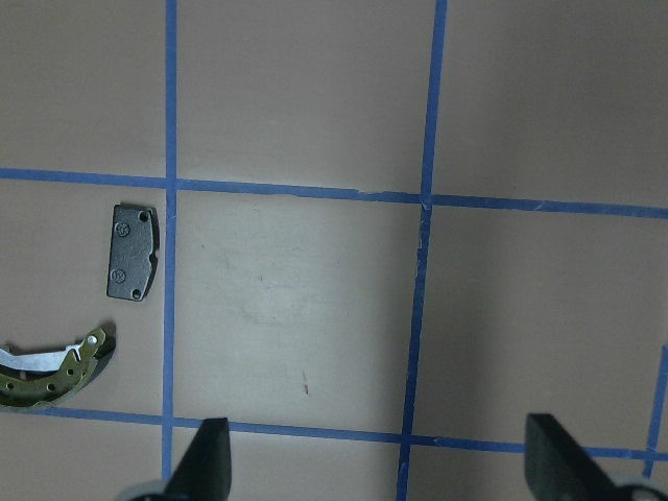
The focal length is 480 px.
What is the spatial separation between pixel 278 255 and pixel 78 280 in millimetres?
197

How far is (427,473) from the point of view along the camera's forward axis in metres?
0.486

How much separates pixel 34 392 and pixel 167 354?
5.19 inches

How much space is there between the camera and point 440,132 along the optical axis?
439mm

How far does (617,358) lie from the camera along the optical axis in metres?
0.463

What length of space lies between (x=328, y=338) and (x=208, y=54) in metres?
0.286

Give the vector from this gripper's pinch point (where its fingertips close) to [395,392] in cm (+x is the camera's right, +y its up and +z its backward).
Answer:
(4.5, -8.1, -31.5)

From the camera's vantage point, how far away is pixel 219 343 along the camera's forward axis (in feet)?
1.558

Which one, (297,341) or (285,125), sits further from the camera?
(297,341)

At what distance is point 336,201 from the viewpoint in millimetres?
451

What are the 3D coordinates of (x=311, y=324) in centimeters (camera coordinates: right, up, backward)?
(-2.4, -6.9, -46.9)

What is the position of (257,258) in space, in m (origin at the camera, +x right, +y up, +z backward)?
(-0.076, -0.006, -0.461)

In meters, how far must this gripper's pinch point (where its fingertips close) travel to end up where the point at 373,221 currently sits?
0.306

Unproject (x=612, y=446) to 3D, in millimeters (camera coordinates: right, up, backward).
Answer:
(271, -191, -475)

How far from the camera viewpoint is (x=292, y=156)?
0.447m

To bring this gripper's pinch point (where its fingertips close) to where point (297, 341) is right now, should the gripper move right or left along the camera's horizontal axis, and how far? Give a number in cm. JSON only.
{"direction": "left", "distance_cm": 5.0}

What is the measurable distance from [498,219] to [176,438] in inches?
15.10

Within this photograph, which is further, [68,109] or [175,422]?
[175,422]

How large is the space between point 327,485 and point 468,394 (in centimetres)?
17.1

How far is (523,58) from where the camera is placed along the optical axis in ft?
1.403

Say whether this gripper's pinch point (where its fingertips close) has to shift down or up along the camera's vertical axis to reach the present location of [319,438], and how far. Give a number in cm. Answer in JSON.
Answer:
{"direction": "down", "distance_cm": 12.9}

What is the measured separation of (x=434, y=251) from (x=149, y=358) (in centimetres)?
29.8

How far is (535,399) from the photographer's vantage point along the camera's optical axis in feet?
1.546

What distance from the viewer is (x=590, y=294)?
1.493 ft

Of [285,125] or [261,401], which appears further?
[261,401]
